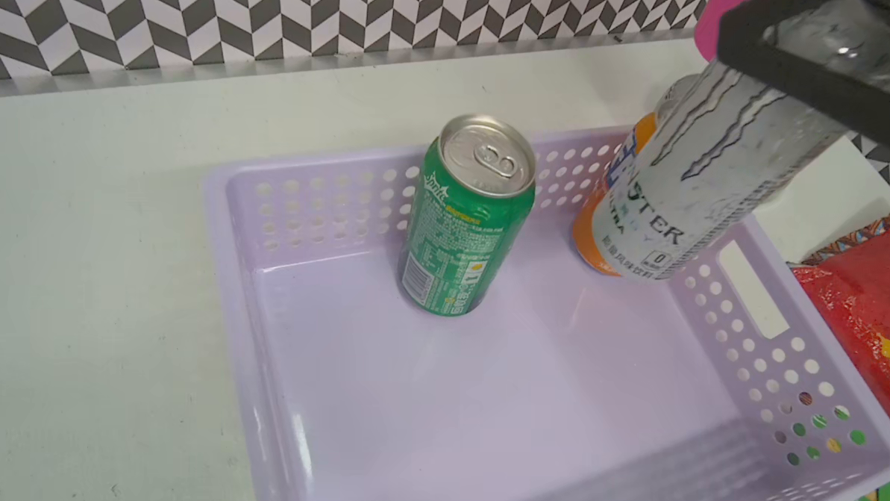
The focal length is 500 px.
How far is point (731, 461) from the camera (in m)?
0.351
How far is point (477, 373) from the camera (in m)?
0.338
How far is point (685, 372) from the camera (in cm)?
37.8
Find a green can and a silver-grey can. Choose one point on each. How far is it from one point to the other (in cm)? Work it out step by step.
Green can: pixel (465, 215), depth ~ 26.4 cm
Silver-grey can: pixel (703, 172), depth ~ 22.1 cm
Gap in the image plane ~ 10.1 cm
Depth gap = 26.4 - 22.1 = 4.3 cm
Straight-line distance = sqrt(gap in the image plane**2 + depth gap**2) = sqrt(10.1**2 + 4.3**2) = 11.0 cm
